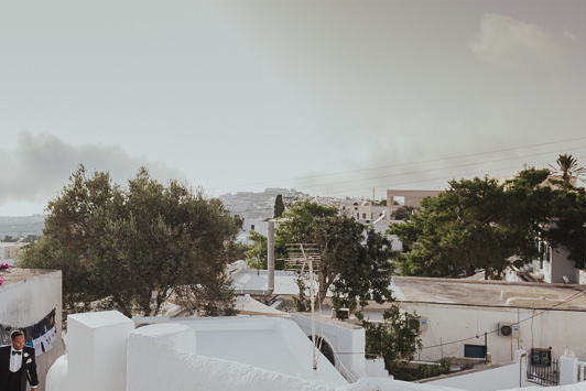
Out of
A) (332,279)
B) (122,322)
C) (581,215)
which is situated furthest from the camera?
(581,215)

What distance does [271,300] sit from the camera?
885 inches

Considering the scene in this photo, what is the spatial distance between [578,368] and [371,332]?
5.76m

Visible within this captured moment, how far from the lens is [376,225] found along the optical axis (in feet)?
180

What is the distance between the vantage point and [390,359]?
625 inches

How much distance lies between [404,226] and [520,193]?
7.19 metres

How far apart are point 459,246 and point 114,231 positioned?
65.9ft

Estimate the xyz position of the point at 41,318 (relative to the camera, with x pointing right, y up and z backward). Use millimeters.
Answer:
(-5738, -2814, -10560)

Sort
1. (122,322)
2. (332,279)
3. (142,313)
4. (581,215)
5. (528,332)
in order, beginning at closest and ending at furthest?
(122,322) → (142,313) → (528,332) → (332,279) → (581,215)

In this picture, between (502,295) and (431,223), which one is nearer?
(502,295)

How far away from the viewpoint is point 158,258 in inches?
523

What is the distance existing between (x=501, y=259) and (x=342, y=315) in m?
12.0

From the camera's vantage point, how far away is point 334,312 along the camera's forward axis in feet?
67.0

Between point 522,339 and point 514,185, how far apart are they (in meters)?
15.0

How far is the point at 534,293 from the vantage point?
2046 centimetres

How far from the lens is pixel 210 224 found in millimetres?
14563

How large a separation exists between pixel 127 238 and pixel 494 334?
42.0 ft

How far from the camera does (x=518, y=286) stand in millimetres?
22176

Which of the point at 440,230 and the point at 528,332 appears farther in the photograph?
the point at 440,230

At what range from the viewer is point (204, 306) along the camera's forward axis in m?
14.9

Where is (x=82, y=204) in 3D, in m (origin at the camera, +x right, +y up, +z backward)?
(-6.70, -0.28, -14.78)

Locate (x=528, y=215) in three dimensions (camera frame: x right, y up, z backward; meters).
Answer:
(13.17, -1.12, -27.83)
